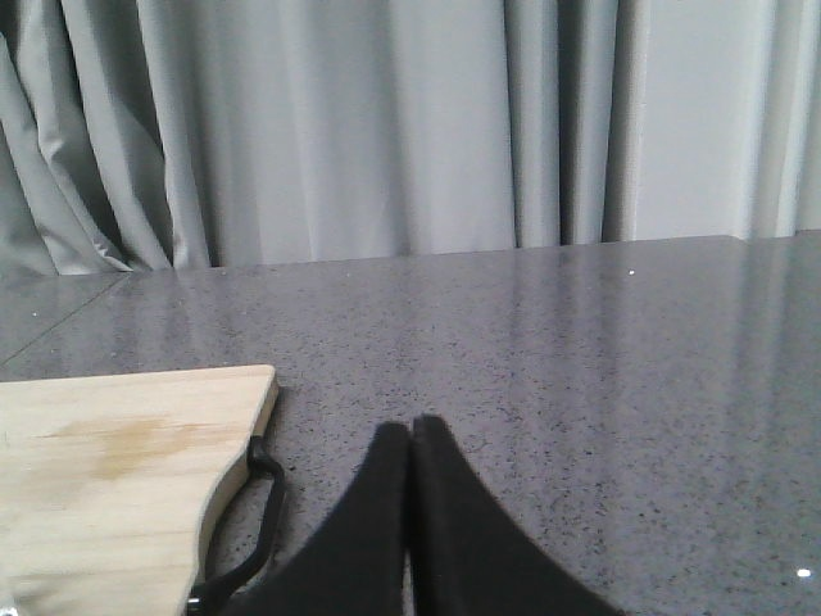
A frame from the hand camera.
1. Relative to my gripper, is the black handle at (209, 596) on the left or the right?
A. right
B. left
B.
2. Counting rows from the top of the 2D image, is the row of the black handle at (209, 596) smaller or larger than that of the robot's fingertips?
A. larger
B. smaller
A.
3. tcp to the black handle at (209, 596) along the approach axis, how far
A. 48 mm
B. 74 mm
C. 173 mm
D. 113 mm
B.
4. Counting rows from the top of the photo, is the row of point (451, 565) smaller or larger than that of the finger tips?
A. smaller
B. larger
B.
